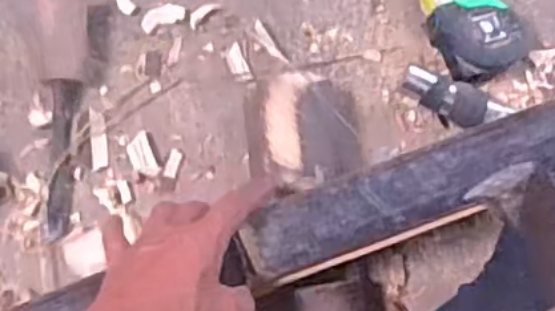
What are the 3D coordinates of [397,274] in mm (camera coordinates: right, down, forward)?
(103, 102, 655)

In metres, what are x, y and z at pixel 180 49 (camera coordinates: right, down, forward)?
(-0.087, -0.097, 0.705)

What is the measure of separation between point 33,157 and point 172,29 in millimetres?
164

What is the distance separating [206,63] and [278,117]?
0.106 m

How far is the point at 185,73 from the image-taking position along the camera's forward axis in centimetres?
69.9

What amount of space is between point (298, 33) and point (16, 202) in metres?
0.284

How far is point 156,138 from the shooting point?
680 millimetres

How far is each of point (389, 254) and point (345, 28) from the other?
217mm

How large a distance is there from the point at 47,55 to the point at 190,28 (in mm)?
126

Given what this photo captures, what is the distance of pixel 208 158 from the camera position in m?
0.678

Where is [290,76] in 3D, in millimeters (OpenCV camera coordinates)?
(12, -67, 643)

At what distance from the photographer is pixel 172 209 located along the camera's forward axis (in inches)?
22.54

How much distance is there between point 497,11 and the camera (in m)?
0.694

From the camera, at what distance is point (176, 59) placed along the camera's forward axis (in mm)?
702

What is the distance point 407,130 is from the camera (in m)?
0.694

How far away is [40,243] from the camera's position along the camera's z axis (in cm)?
65.0

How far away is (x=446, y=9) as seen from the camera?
2.265 feet

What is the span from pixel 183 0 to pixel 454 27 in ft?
0.825
